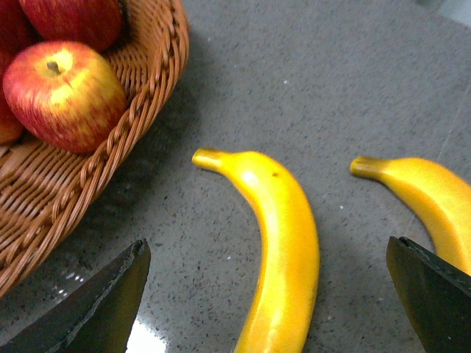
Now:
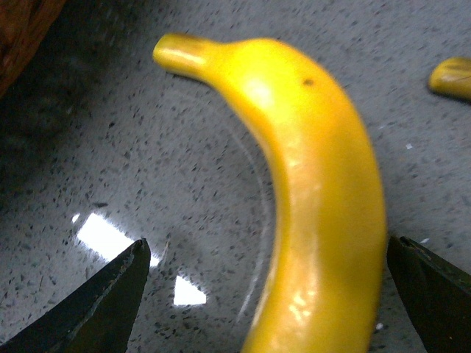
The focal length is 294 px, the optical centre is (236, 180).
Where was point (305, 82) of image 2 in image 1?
[273, 174]
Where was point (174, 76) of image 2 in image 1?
[201, 169]
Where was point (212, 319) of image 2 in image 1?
[225, 314]
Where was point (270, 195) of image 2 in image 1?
[259, 238]
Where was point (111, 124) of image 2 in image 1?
[165, 197]
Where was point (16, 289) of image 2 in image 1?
hidden
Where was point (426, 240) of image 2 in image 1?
[355, 262]
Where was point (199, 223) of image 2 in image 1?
[217, 254]
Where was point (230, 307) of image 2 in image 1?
[236, 306]
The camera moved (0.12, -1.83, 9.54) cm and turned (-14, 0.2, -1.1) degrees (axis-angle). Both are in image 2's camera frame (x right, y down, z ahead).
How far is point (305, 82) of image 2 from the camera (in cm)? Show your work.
In image 1: (273, 174)
Lens distortion: small
Corrected for the turn = (273, 174) rotated by (14, -0.2, 1.1) degrees = (274, 101)
Disparity in x = 274 - 305 = -31 px
Pixels from centre = 274 - 236 = 38 px
Depth = (focal length * move right - pixels from centre * move ahead) / disparity = (294 * 0.12 - 38 * 9.54) / (-31) = (35.28 - 362.52) / (-31) = -327.24 / (-31) = 10.6 cm
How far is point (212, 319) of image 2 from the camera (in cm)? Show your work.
In image 1: (225, 314)
Lens distortion: small
Corrected for the turn = (225, 314) rotated by (14, -0.2, 1.1) degrees = (223, 234)
Disparity in y = 234 - 319 = -85 px
Pixels from centre = 234 - 180 = 54 px
Depth = (focal length * move down - pixels from centre * move ahead) / disparity = (294 * (-1.83) - 54 * 9.54) / (-85) = (-538.02 - 515.16) / (-85) = -1053.18 / (-85) = 12.4 cm
